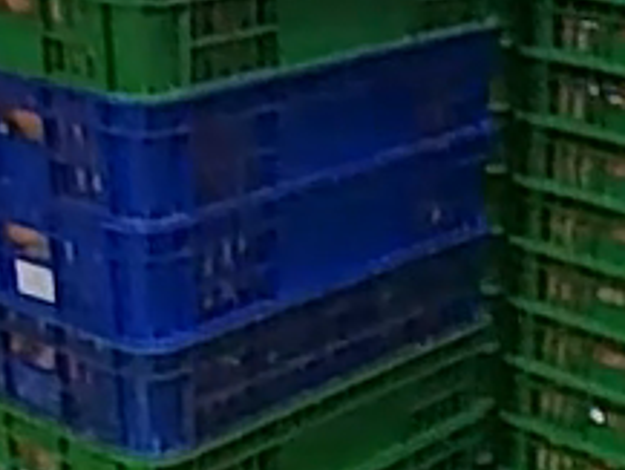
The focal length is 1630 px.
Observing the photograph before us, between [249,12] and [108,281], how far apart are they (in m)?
0.317

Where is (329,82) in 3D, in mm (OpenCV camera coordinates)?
(20, -169, 1819)

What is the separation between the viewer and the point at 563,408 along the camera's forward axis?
85.76 inches

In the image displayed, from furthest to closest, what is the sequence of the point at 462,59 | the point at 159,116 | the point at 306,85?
the point at 462,59
the point at 306,85
the point at 159,116

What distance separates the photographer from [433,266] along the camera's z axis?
2.037 m

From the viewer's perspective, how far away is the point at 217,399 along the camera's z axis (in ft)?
5.852

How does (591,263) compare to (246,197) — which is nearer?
(246,197)

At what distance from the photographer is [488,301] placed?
214.2 centimetres

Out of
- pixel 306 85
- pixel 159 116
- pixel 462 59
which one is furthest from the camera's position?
pixel 462 59

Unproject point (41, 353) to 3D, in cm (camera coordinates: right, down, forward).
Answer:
(-29.2, 12.9, 181.3)

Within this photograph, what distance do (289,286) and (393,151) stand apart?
224 millimetres

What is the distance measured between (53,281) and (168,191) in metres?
0.190

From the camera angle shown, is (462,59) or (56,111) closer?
(56,111)

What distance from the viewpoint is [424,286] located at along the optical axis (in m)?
2.039

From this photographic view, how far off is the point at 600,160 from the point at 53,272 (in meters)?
0.710

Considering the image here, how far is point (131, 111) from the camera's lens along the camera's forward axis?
163.3 centimetres

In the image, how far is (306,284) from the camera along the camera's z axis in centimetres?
186.4

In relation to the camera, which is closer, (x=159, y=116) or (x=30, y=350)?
(x=159, y=116)

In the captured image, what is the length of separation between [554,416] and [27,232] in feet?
2.583

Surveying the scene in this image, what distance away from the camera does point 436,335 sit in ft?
6.803

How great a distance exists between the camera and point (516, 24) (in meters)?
2.028

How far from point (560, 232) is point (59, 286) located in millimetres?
682

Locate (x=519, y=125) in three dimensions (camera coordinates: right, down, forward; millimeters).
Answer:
(264, -140, 2067)
